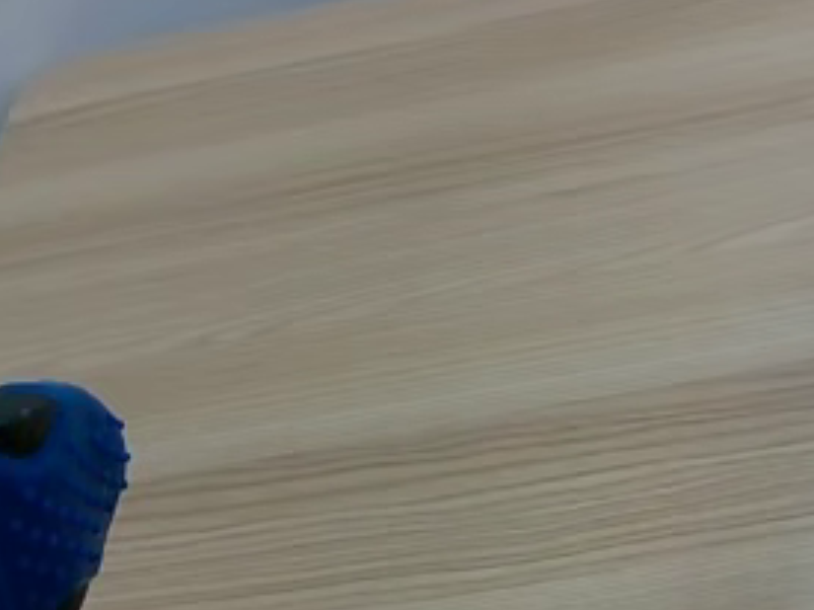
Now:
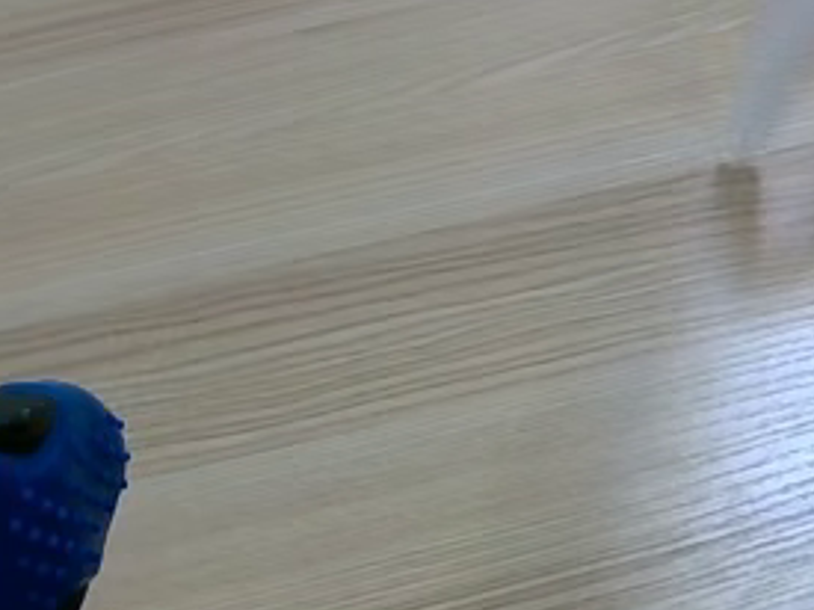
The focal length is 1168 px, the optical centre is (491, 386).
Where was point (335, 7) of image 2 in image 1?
[589, 171]
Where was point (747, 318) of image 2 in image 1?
out of view
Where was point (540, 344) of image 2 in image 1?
[786, 499]
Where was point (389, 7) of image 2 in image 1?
[640, 172]
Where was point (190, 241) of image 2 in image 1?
[448, 383]
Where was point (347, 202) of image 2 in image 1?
[597, 353]
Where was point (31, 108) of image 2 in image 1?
[307, 256]
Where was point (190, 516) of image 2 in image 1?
out of view
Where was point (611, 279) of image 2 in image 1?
out of view
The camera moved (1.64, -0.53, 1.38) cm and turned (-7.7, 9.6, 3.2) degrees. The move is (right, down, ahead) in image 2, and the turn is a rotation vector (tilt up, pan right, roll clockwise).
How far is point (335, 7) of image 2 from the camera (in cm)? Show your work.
In image 1: (589, 171)
Lens distortion: small
With the camera's turn undone = (589, 171) rotated by (7.7, -9.6, -3.2) degrees = (376, 3)
Parallax in x = 376 - 335 = 41 px
Pixels from centre = 376 - 491 = -115 px
Depth = (focal length · move right - pixels from centre · move ahead) / parallax = (1168 · 1.64 - (-115) · 1.38) / 41 = (1915.52 - (-158.7)) / 41 = 2074.22 / 41 = 50.6 cm
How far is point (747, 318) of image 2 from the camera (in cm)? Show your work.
In image 1: out of view, so can't triangulate
Depth by eye ≈ 38.8 cm
